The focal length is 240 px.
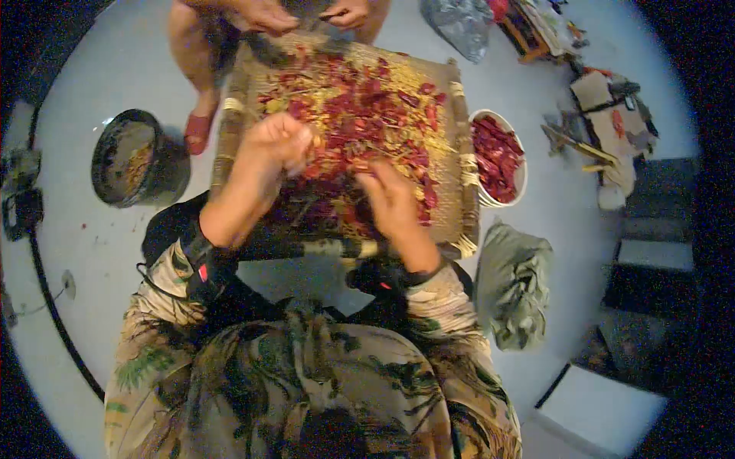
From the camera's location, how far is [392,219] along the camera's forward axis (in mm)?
307

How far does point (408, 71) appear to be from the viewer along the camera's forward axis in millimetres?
549

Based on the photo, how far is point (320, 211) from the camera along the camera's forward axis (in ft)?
1.440

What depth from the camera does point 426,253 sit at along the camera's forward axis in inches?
12.56

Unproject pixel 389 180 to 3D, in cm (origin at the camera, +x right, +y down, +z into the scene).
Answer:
(5.0, -6.3, 30.6)

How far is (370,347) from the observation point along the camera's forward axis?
0.242 m

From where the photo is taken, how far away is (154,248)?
22.1cm

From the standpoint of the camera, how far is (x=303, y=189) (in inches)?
16.79

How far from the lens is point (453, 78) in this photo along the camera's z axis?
603 mm

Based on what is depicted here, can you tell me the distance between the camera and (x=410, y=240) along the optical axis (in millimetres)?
311
